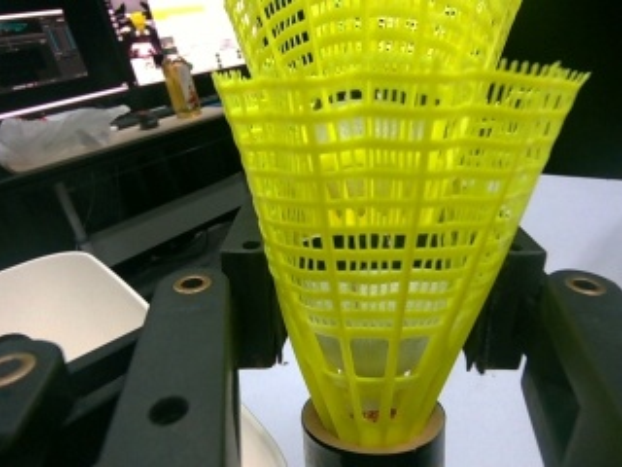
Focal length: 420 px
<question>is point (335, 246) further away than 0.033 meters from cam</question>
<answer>yep</answer>
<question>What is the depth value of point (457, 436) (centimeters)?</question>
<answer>I'd estimate 26.0 centimeters.</answer>
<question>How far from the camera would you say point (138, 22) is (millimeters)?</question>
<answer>Its depth is about 1503 millimeters.</answer>
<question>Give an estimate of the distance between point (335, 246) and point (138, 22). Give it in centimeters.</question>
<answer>Straight line: 172.8 centimeters.</answer>
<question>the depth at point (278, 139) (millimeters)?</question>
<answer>Estimated at 62 millimeters.</answer>
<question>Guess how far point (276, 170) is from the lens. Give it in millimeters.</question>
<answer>Roughly 64 millimeters from the viewpoint.</answer>
